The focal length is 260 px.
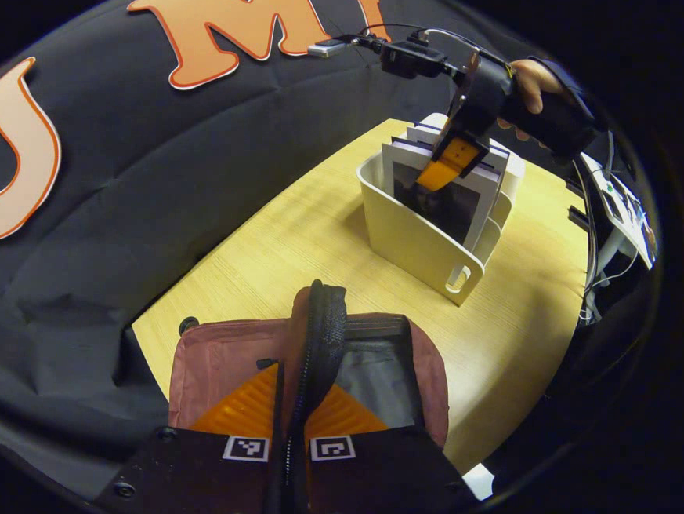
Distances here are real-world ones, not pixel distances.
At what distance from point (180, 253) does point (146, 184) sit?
192 millimetres

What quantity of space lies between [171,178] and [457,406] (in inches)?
24.67

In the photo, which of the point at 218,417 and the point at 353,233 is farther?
the point at 353,233

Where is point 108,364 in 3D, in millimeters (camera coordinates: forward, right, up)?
(302, -468, -260)

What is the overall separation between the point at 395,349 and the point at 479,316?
192 millimetres

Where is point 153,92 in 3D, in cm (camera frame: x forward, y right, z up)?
(19.9, -23.3, 27.0)

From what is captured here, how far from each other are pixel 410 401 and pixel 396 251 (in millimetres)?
274

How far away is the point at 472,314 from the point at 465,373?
11.9cm

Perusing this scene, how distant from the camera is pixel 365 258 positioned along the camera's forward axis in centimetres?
48.7

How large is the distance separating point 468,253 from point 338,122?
0.518m

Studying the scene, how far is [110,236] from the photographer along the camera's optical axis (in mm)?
277

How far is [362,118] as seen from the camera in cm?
67.5

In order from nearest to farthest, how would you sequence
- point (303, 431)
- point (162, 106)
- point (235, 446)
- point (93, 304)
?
point (235, 446), point (303, 431), point (162, 106), point (93, 304)

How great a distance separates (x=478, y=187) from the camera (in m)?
0.254

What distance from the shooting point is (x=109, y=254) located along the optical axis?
290mm

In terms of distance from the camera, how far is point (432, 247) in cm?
35.4

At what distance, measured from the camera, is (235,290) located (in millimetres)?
456

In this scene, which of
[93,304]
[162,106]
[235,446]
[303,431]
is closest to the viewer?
[235,446]

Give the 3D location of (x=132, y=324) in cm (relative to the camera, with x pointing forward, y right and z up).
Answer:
(40.0, -46.3, -17.6)

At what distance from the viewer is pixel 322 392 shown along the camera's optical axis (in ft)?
0.324

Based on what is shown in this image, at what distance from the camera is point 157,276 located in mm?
408

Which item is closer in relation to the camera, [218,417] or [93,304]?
[218,417]

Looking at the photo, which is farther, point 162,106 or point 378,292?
point 378,292
